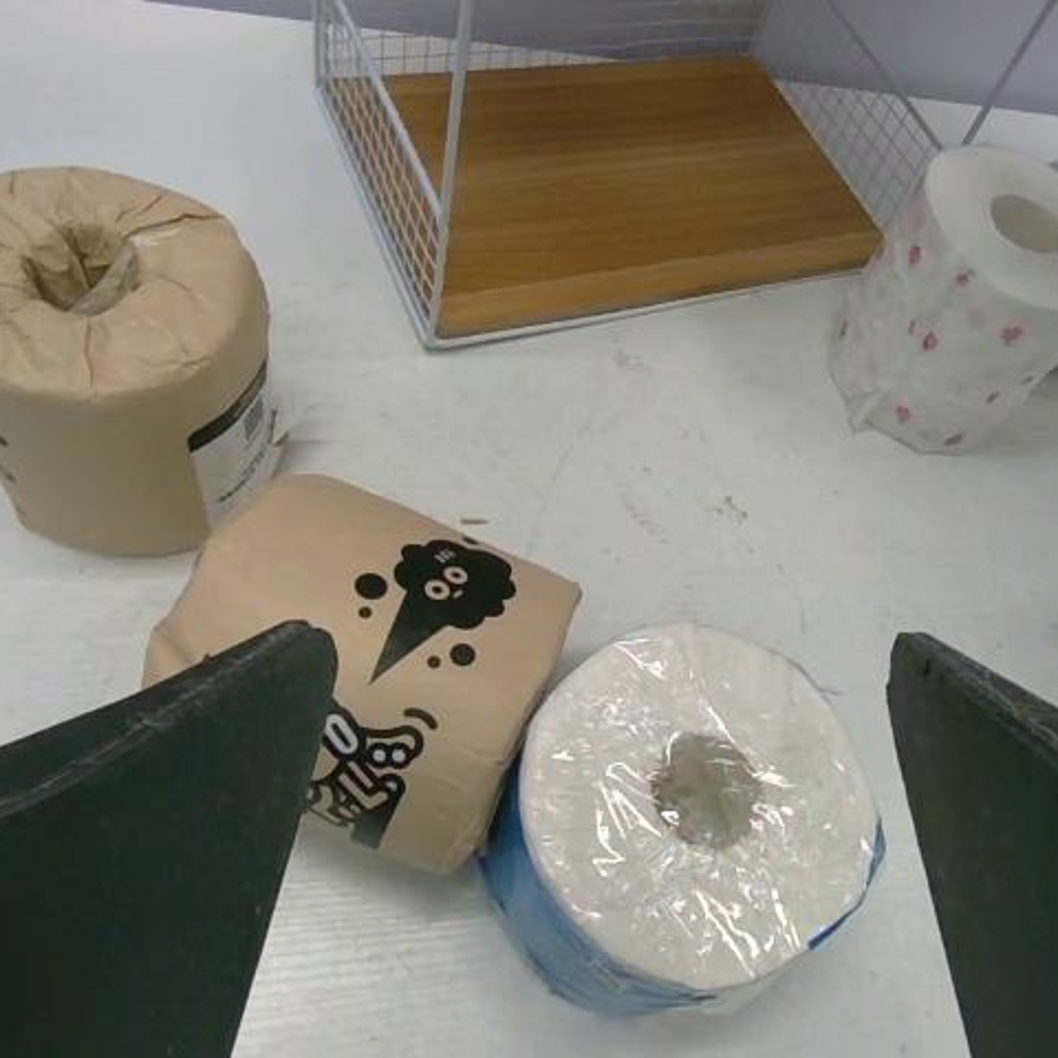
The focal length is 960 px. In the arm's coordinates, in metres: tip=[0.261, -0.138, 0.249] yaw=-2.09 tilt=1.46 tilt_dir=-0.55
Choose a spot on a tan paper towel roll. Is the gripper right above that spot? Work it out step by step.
Tan paper towel roll: pixel (446, 616)
Going straight down, the gripper lands at: (453, 928)
Offset right in the picture ≈ -0.021 m
Offset up in the picture ≈ 0.075 m
Picture right, in the arm's axes = (cos(yaw), sin(yaw)) = (cos(-2.09), sin(-2.09)) = (-0.496, -0.868)
Picture up, in the arm's axes = (-sin(yaw), cos(yaw)) = (0.868, -0.496)
Move = offset right · picture right + offset up · picture up = -0.021 · (-0.496, -0.868) + 0.075 · (0.868, -0.496) = (0.076, -0.019) m
Target = tip + move = (0.261, -0.138) + (0.076, -0.019) = (0.337, -0.157) m
Distance to move = √(0.076² + (-0.019)²) = 0.078 m
Lined up (within 0.02 m)? 0.078 ≥ 0.02, so no
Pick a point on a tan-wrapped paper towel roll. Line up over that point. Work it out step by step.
Tan-wrapped paper towel roll: pixel (82, 281)
Going straight down, the gripper lands at: (453, 928)
Offset right in the picture ≈ -0.161 m
Offset up in the picture ≈ 0.185 m
Picture right, in the arm's axes = (cos(yaw), sin(yaw)) = (cos(-2.09), sin(-2.09)) = (-0.496, -0.868)
Picture up, in the arm's axes = (-sin(yaw), cos(yaw)) = (0.868, -0.496)
Move = offset right · picture right + offset up · picture up = -0.161 · (-0.496, -0.868) + 0.185 · (0.868, -0.496) = (0.240, 0.048) m
Target = tip + move = (0.261, -0.138) + (0.240, 0.048) = (0.501, -0.090) m
Distance to move = √(0.240² + 0.048²) = 0.245 m
Already lined up (within 0.02 m)? 0.245 ≥ 0.02, so no
